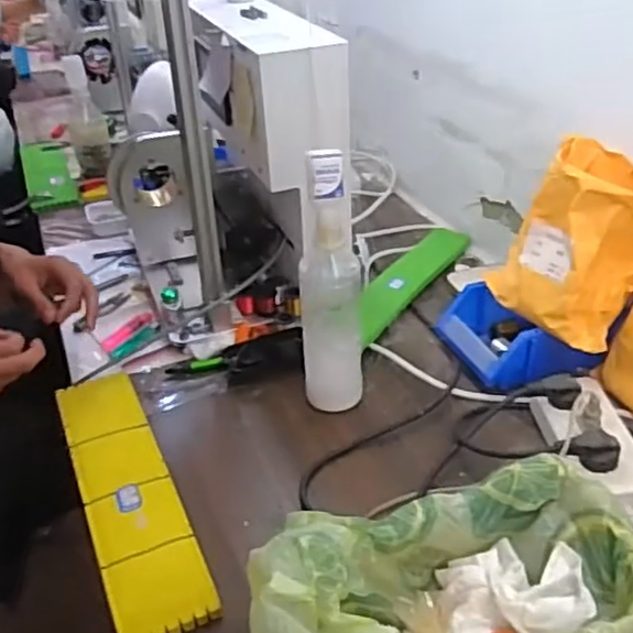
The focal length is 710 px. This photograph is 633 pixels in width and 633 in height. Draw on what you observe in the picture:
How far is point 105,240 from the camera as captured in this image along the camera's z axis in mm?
1126

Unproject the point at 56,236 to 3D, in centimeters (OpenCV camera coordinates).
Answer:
(-44.1, -13.6, 121.9)

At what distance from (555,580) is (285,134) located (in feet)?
1.679

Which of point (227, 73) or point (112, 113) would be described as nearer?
point (227, 73)

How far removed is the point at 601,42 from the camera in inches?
29.18

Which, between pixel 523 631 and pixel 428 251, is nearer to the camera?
pixel 523 631

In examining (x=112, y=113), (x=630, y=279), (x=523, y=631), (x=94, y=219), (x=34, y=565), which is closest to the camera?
(x=523, y=631)

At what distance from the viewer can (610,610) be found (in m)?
0.489

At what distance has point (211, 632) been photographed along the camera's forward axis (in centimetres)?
55.6

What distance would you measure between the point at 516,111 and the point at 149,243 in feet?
1.699

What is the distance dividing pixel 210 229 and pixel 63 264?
17.3 centimetres

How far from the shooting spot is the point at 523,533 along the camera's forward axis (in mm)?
537

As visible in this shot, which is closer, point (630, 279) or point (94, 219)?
point (630, 279)

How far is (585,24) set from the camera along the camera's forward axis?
0.759 metres

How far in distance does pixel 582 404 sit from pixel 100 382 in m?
0.522

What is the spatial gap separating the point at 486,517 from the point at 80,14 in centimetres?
220.8

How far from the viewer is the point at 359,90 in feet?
4.116

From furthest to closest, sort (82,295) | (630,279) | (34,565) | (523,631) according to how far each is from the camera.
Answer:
1. (34,565)
2. (82,295)
3. (630,279)
4. (523,631)

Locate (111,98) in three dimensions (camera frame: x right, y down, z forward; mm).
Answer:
(-439, -468, 1537)

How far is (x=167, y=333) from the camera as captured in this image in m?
0.868

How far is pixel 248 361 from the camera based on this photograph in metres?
0.827

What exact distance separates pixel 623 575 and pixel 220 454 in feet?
1.284

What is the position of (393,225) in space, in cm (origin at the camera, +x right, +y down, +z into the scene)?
(12.2, -14.4, 111.8)
